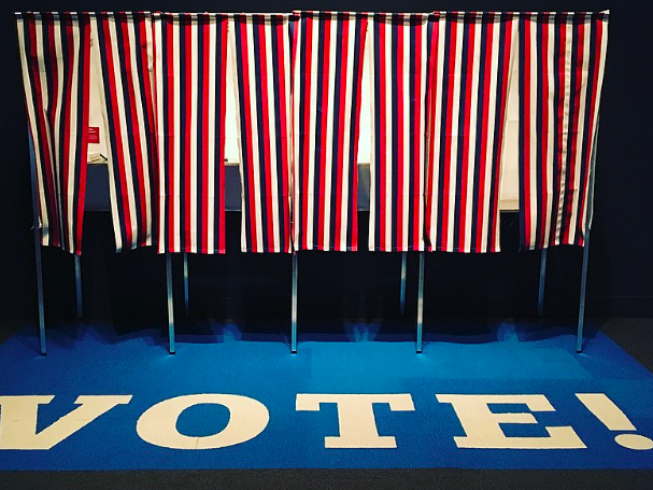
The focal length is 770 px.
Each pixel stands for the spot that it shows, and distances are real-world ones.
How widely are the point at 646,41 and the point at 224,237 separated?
301 cm

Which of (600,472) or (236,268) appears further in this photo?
(236,268)

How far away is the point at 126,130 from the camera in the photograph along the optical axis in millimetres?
4231

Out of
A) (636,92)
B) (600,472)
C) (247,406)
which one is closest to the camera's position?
(600,472)

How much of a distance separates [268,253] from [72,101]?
1.61 meters

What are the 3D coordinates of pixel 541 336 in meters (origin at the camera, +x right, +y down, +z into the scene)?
(1.36, 0.58, 4.87)

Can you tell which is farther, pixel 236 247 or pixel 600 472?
pixel 236 247

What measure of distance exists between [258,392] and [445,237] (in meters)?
1.38

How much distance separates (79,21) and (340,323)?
243cm

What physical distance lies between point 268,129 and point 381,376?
149 cm

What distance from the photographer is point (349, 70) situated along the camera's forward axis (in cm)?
420

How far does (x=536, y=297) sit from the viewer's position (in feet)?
17.2

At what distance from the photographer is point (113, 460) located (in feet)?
10.6

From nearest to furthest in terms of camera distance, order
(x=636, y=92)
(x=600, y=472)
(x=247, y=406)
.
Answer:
(x=600, y=472) < (x=247, y=406) < (x=636, y=92)

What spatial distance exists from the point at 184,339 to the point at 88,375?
0.73m

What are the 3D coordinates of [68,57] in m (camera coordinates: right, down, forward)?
(-1.38, -1.00, 4.13)

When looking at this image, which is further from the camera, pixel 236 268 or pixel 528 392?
pixel 236 268

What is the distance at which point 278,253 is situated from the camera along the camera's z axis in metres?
5.14

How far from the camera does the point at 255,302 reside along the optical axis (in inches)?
204

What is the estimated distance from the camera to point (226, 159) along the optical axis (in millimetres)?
4774

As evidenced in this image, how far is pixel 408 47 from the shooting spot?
4168 millimetres

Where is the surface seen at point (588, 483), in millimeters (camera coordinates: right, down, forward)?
(1050, 951, 3081)

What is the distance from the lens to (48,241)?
440 centimetres
